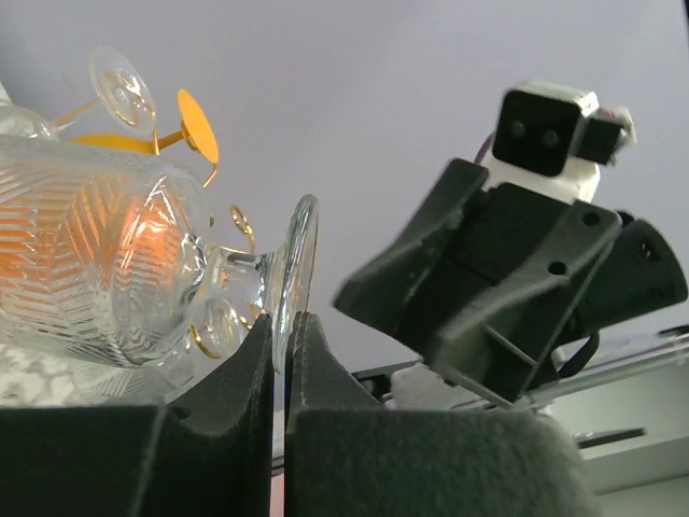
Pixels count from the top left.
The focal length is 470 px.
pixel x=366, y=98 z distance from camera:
72.7 cm
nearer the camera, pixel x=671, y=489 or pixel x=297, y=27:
pixel x=297, y=27
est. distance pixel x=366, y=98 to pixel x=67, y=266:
67.2 cm
